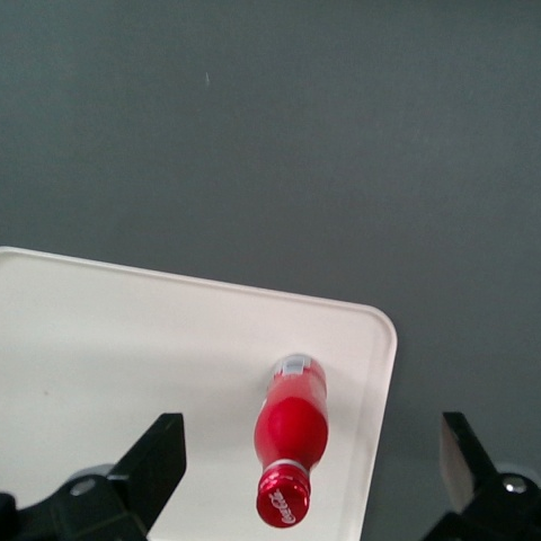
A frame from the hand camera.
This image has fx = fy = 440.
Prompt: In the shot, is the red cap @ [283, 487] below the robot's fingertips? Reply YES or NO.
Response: YES.

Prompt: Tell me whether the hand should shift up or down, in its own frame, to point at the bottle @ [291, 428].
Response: You'd move down.

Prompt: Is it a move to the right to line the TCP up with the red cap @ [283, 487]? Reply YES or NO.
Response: NO.

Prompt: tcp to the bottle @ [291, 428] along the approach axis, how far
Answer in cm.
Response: Close to 9.0 cm.

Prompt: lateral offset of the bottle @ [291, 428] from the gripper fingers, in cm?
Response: Approximately 1.6 cm left.

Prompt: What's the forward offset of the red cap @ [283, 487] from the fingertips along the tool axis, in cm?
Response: Approx. 4.7 cm.

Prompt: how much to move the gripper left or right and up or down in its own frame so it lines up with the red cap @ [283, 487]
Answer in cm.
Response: It's 1.6 cm left and 5.8 cm down.

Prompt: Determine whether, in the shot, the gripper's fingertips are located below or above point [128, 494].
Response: In the shot, the gripper's fingertips are above point [128, 494].

